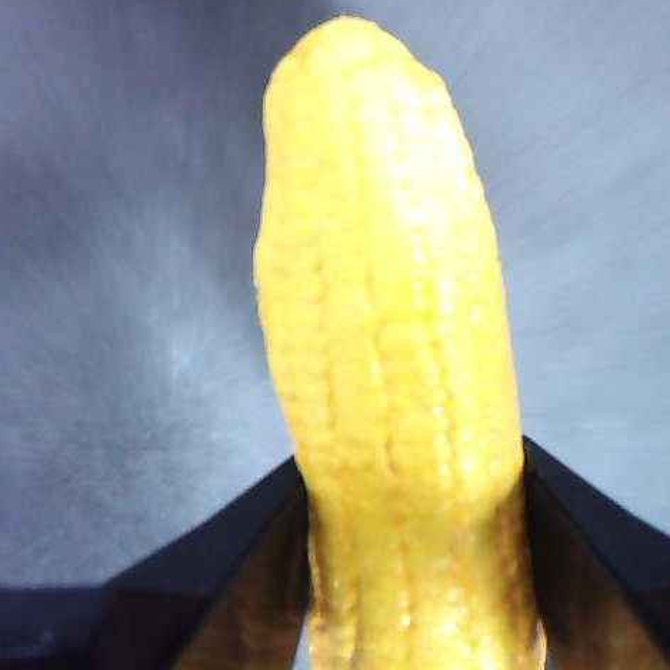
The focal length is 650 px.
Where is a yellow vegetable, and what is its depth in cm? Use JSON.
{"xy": [379, 273], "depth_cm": 10.2}
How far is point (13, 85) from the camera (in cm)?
18.6
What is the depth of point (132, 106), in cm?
19.1
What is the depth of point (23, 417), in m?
0.20
